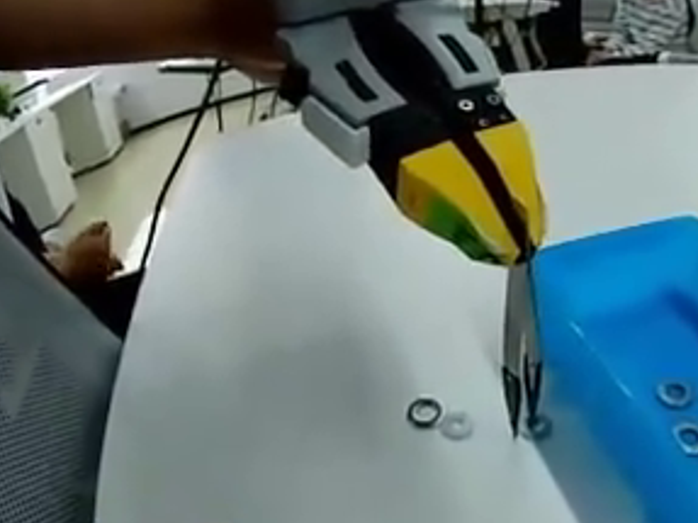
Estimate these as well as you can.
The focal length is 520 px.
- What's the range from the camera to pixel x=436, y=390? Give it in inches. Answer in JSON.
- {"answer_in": 10.2}
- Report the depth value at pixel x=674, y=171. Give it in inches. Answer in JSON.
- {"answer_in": 16.3}
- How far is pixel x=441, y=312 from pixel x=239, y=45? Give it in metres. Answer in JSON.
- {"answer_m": 0.196}
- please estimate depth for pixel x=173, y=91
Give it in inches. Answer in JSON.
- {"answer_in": 166.9}
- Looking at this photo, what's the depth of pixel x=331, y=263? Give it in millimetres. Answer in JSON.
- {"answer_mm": 385}
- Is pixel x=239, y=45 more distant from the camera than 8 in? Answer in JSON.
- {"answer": true}
